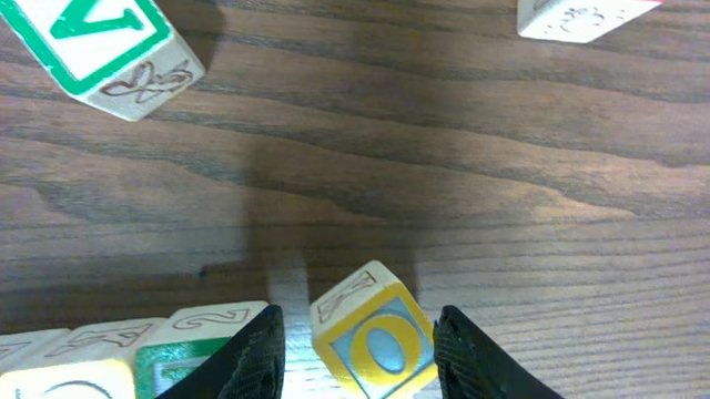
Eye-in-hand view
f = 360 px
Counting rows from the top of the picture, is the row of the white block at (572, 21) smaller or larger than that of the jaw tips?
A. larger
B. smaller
B
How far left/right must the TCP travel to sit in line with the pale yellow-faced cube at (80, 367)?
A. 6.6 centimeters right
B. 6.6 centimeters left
B
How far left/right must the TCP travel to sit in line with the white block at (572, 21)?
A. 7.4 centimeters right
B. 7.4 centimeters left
A
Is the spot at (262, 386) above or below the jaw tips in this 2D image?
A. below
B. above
A
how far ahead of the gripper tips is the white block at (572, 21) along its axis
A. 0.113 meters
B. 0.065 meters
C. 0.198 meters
B
